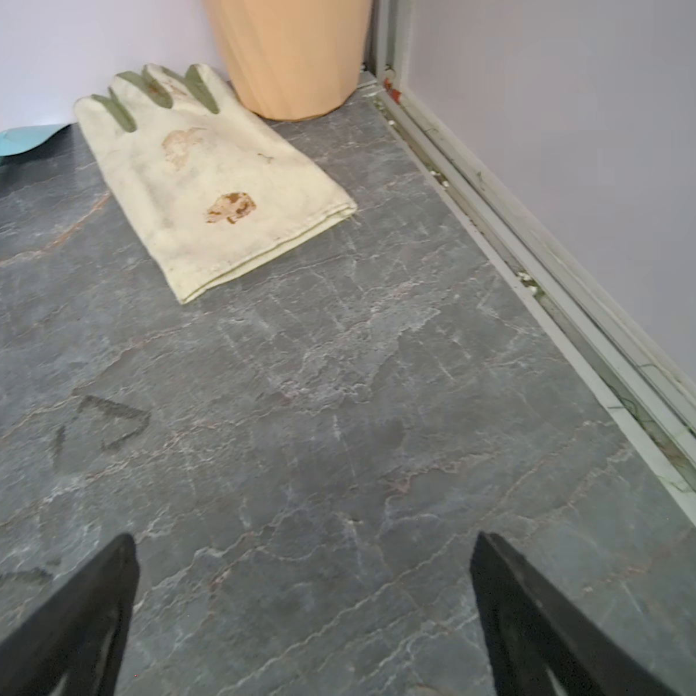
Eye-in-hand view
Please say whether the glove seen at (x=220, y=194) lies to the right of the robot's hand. No.
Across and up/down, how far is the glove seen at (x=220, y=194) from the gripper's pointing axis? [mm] In the gripper frame, pointing the fingers straight at the glove seen at (x=220, y=194) calls for a shift of 61 millimetres to the left and 49 millimetres up.
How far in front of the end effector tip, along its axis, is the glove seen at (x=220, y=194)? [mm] Only counting the approach direction, the glove seen at (x=220, y=194) is forward of the fingertip plane by 228 millimetres.
